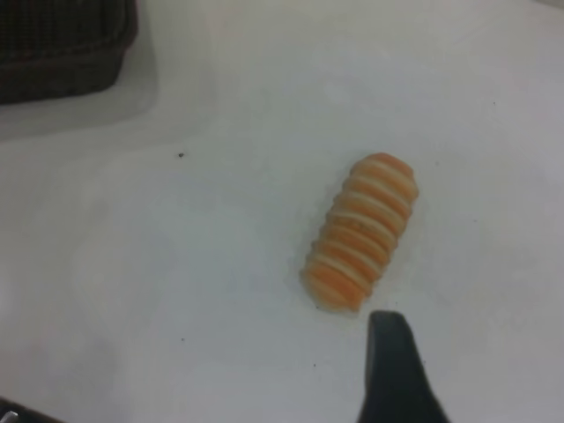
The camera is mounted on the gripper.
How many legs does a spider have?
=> Eight
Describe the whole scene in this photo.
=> An orange-brown, ridged, oblong object that looks like a bread roll or pastry lies on a pale, lightly speckled surface. Part of a dark container or tray shows in the top left corner. A blurry dark shape, probably a gripper finger, pokes in from the bottom edge, and another dark piece is in the bottom left corner.
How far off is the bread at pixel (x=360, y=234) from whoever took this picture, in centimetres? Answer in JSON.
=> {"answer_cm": 42.5}
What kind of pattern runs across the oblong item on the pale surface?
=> Diagonal ridges with lighter stripes
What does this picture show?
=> It shows a close view of a pale surface with a bread-like item on it and some dark objects at the edges.
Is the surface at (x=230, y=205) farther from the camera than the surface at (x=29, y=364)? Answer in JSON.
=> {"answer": true}
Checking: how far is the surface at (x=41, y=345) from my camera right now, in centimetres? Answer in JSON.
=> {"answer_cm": 41.8}
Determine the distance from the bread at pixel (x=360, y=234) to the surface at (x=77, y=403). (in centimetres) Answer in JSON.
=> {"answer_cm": 24.9}
